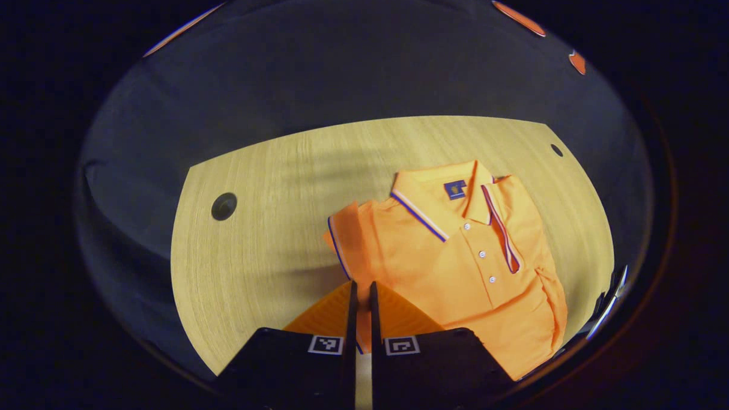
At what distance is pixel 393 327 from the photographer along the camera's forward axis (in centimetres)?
8.6

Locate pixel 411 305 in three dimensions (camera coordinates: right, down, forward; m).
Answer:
(0.031, 0.076, 0.110)

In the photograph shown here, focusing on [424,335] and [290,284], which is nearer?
[424,335]

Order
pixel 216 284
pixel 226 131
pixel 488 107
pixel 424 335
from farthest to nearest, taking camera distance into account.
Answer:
pixel 488 107
pixel 226 131
pixel 216 284
pixel 424 335

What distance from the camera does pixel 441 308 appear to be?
7.95 inches

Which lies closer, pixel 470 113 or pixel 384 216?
pixel 384 216

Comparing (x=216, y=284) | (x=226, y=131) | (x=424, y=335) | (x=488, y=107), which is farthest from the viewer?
(x=488, y=107)

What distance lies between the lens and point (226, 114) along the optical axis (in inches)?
10.11

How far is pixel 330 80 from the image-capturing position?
10.38 inches

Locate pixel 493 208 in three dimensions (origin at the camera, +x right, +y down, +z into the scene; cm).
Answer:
(20.6, 0.5, 25.6)

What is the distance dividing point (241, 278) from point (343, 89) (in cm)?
40.0

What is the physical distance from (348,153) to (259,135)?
0.21 metres

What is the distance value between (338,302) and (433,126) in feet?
1.32

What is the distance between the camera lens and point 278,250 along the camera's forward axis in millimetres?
246

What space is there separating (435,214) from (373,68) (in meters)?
0.30

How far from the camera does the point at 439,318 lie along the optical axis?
19.4 cm

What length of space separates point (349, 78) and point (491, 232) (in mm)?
374

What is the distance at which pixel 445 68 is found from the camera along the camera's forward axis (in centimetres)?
26.1

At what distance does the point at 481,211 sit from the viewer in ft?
0.85

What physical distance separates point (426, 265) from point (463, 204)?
123 mm

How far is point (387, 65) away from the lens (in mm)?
249

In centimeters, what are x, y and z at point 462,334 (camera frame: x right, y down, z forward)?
(4.8, 7.2, 6.4)

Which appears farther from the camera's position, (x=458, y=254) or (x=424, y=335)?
(x=458, y=254)
